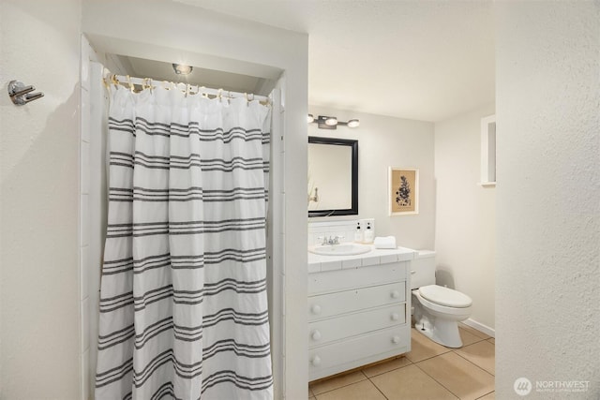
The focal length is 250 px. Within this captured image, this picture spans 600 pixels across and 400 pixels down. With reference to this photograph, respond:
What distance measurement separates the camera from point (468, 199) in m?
2.71

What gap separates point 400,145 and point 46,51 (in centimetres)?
289

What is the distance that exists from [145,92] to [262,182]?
0.67 m

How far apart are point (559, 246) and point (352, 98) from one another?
1.91 metres

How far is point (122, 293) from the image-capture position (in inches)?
43.8

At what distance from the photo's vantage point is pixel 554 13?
809 mm

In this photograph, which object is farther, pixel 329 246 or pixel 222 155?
pixel 329 246

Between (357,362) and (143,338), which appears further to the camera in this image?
(357,362)

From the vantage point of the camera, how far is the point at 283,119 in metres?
1.33

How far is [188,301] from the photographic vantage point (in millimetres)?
1145

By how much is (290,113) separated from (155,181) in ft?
2.44

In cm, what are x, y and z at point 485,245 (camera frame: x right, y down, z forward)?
(189, 47, 254)

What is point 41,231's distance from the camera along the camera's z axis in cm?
77

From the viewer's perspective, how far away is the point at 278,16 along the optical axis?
123cm

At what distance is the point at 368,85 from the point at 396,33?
672 mm

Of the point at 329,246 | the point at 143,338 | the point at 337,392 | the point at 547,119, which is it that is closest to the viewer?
the point at 547,119

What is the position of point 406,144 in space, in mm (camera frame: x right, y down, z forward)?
(1252, -651, 2926)

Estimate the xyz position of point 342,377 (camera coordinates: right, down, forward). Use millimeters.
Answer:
(332, 1387, 1938)

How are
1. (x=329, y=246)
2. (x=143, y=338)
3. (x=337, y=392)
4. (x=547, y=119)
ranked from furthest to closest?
(x=329, y=246), (x=337, y=392), (x=143, y=338), (x=547, y=119)

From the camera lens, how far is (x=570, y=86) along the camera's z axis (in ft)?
2.52

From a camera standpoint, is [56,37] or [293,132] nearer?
[56,37]

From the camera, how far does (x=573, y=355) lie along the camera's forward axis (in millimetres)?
753

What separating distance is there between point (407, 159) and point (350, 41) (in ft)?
6.00
